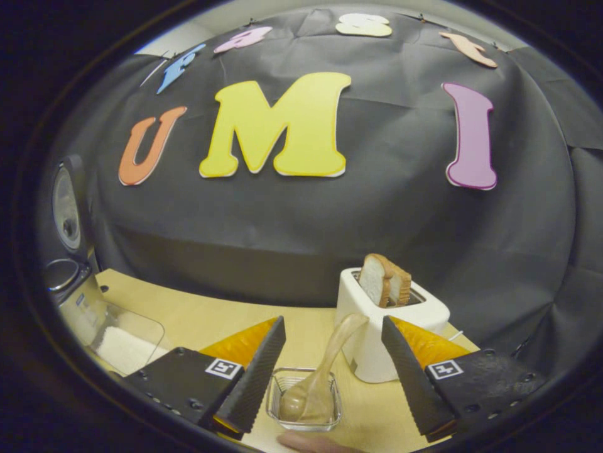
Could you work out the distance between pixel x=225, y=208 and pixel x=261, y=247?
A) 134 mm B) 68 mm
A
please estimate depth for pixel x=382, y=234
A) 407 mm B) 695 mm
A
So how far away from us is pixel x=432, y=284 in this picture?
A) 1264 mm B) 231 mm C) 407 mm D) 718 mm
C
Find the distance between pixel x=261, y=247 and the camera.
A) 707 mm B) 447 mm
B
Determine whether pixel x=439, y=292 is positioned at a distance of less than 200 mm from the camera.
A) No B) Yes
A
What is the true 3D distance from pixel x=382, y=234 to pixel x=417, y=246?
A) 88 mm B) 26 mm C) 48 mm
A
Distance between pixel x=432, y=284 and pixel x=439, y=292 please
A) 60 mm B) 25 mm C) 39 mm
C
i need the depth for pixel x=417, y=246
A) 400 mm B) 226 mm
A
